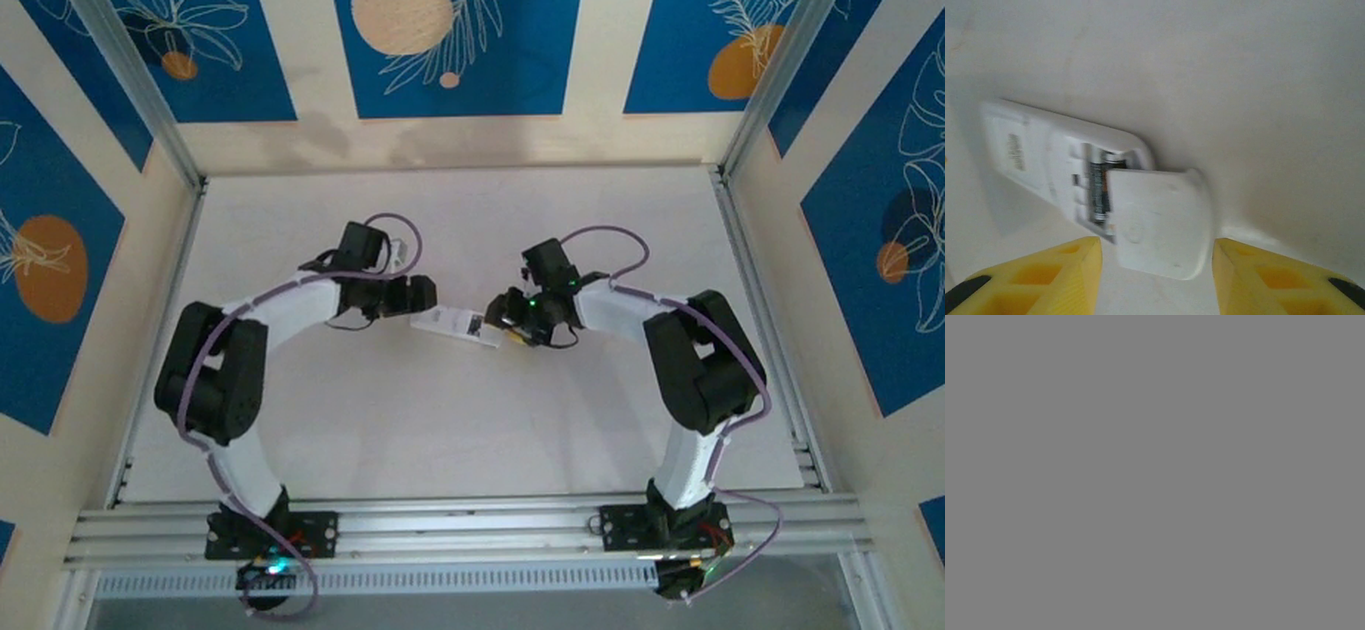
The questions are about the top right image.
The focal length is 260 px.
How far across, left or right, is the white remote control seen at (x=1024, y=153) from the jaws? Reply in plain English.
Just about 3.2 in to the left.
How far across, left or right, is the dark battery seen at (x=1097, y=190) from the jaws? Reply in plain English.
Just about 1.1 in to the left.
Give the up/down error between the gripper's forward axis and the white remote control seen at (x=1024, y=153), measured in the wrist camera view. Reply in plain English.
Move 0.2 in up.
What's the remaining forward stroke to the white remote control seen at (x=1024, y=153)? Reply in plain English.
About 2.8 in along the axis.
